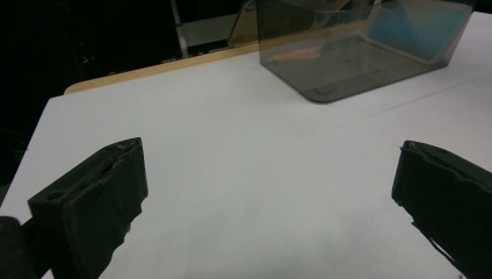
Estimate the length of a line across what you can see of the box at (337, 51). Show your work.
Physical span: about 25.5 cm
Edges: (260, 51), (454, 51)
Span in pixels = 454 - 260 = 194 px
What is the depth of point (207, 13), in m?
1.686
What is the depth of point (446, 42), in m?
0.313
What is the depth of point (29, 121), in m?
1.293
